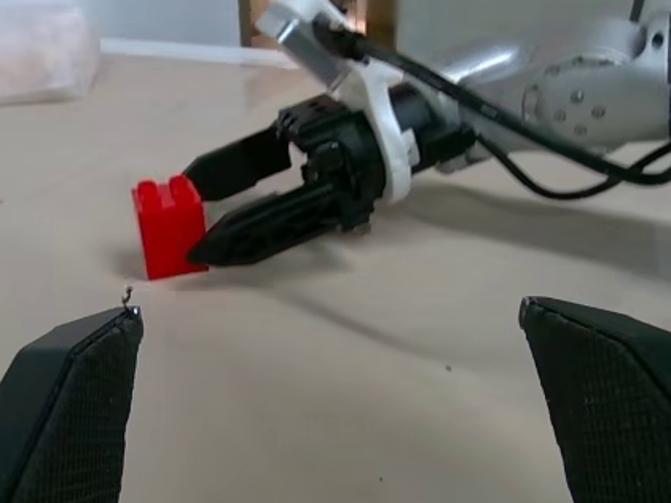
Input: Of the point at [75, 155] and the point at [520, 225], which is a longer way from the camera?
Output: The point at [75, 155].
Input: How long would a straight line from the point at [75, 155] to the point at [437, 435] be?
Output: 368 mm.
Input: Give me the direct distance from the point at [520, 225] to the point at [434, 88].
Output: 98 mm.
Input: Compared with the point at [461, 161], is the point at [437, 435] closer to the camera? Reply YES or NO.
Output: YES.
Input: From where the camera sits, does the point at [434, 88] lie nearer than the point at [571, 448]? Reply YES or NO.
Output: NO.
